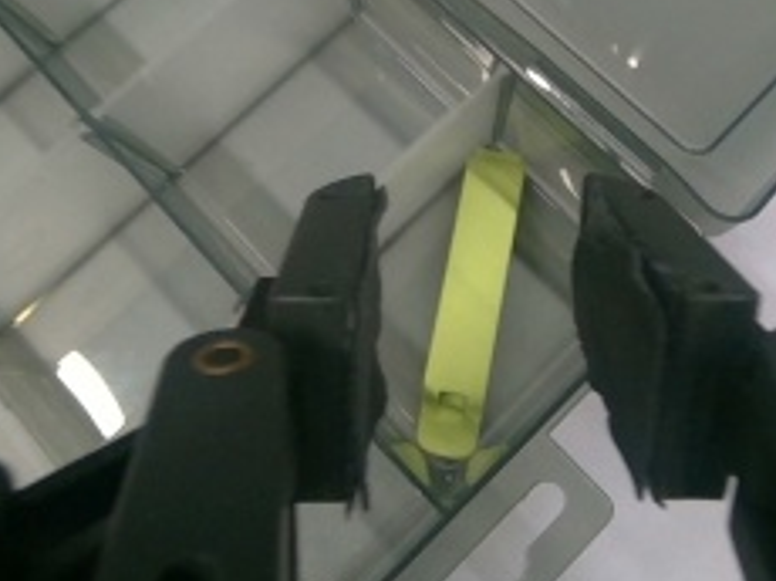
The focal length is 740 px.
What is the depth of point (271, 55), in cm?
16.8
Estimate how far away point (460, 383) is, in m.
0.15
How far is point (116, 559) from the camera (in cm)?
4.8
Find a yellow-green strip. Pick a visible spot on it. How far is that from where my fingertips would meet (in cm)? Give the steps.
Where the fingertips would meet: pixel (471, 231), depth ≈ 11.2 cm
Yellow-green strip: pixel (477, 292), depth ≈ 15.5 cm
Forward = object depth - fingertip depth = 15.5 - 11.2 = 4.3 cm
Right of the fingertips ≈ 0.5 cm
Down from the fingertips ≈ 1.5 cm
Total distance = √(forward² + right² + down²) = √(4.3² + 0.5² + 1.5²) = 4.6 cm
